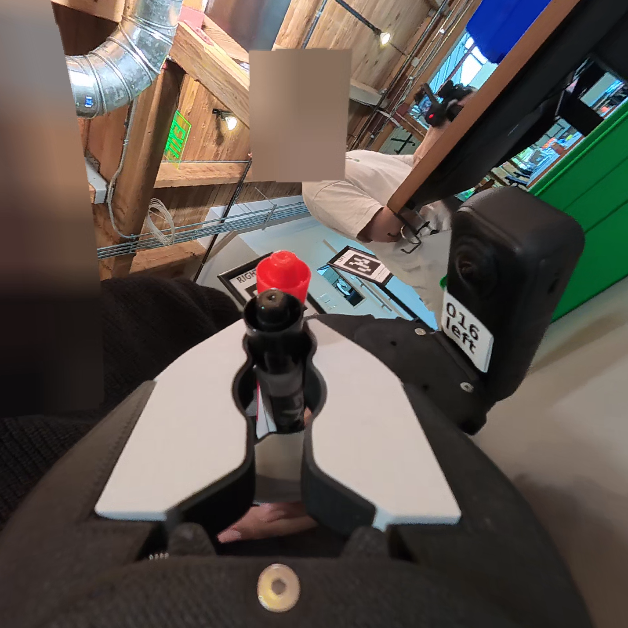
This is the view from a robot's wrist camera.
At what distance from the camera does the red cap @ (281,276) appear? Roughly 4.6 in from the viewpoint.
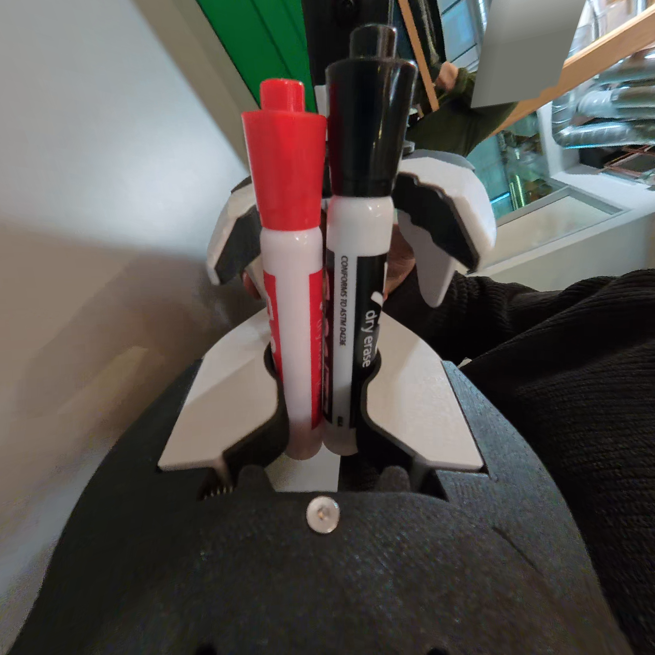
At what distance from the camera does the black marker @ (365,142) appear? Roughly 2.2 in from the viewpoint.
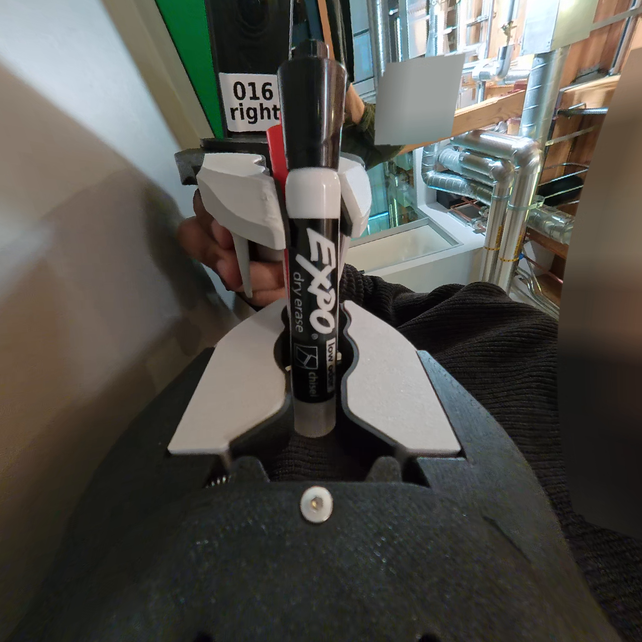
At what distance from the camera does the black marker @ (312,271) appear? Roughly 3.3 in from the viewpoint.
